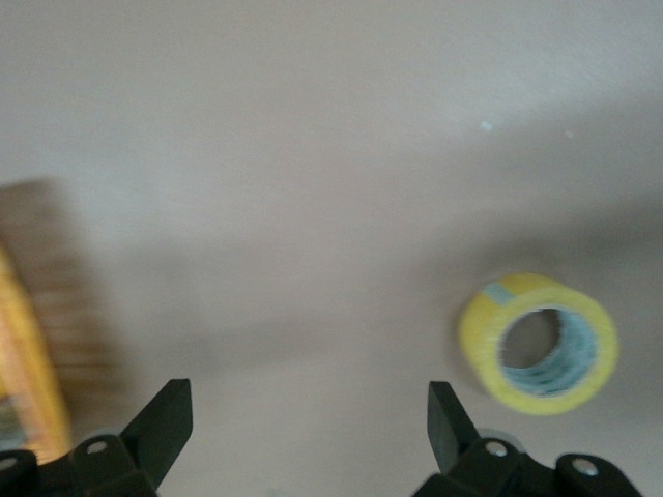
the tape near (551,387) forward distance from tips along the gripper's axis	159 millimeters
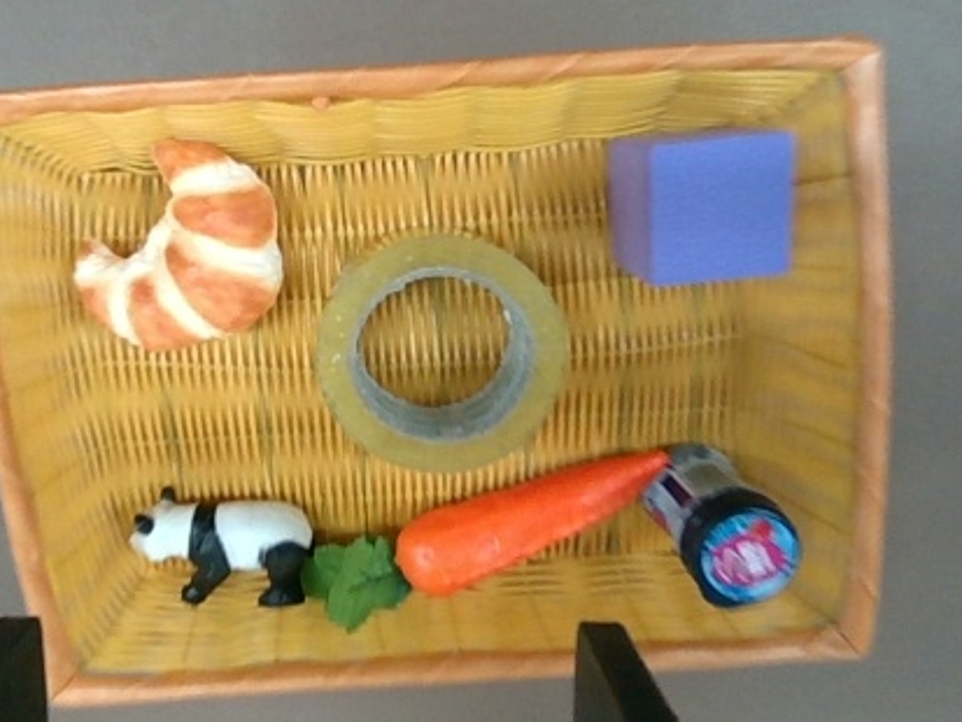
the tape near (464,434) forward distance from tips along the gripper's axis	256 millimeters
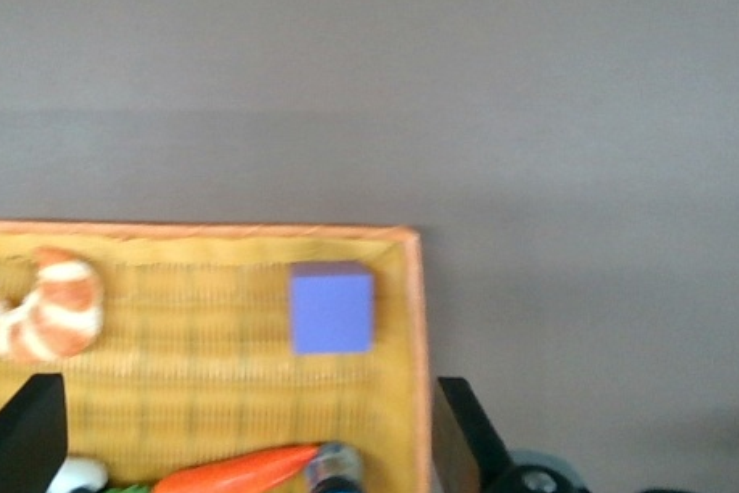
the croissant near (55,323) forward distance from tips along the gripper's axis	322 millimeters
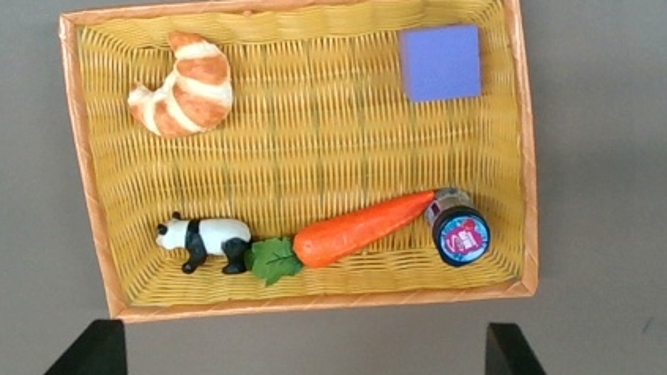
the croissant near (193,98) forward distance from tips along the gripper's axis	384 millimeters
